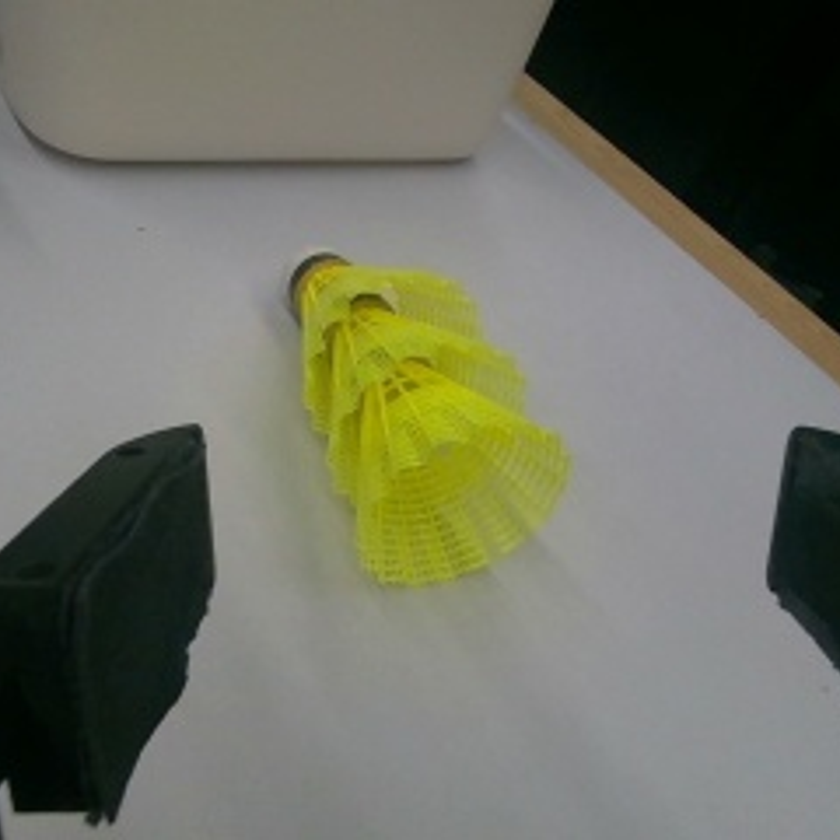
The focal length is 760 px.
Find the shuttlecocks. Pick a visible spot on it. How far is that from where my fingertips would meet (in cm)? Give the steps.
Where the fingertips would meet: at (485, 463), depth ≈ 11.2 cm
Shuttlecocks: at (428, 435), depth ≈ 20.3 cm
Ahead = object depth − fingertip depth = 20.3 − 11.2 = 9.1 cm
Right of the fingertips ≈ -0.8 cm
Down from the fingertips ≈ -0.2 cm
Total distance = √(ahead² + right² + down²) = √(9.1² + (-0.8)² + (-0.2)²) = 9.1 cm
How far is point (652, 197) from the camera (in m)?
0.521
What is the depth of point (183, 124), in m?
0.314
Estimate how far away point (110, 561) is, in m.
0.068
